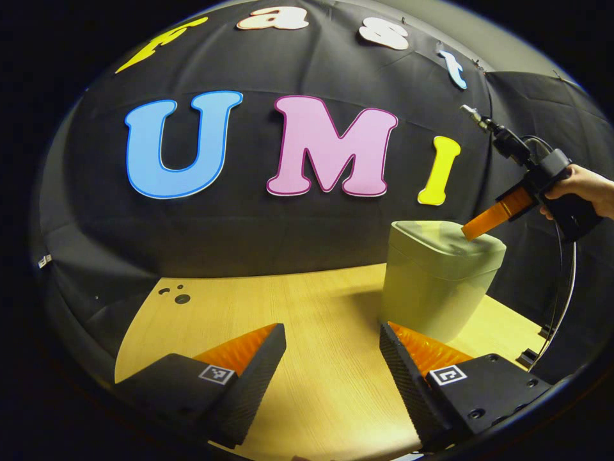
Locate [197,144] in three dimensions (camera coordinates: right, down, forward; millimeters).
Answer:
(-259, -224, 388)

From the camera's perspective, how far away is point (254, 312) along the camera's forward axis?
49.3 cm

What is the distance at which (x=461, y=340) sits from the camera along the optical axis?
0.319 m

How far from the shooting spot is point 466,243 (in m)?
0.255

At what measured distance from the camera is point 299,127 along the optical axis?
1.403ft

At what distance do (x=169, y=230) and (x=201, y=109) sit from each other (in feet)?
1.202

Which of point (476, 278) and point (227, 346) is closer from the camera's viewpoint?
point (227, 346)

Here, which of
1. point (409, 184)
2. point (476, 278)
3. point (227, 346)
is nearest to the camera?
point (227, 346)

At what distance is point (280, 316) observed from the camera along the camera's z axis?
0.480 metres

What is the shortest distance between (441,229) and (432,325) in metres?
0.209

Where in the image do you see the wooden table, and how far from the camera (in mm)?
[305,307], 519 mm

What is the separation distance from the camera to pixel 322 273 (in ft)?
2.275

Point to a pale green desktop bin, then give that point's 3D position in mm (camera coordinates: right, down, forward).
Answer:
[432,298], at (198, 123, 266)

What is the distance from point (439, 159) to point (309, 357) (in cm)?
72.6

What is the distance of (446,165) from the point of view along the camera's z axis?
1.766 feet

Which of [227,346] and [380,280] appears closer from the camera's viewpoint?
[227,346]

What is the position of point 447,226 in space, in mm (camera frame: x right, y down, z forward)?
(290, -11, 353)

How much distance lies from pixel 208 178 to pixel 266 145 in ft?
0.526

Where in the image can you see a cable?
[574,270]

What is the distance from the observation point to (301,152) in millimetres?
456
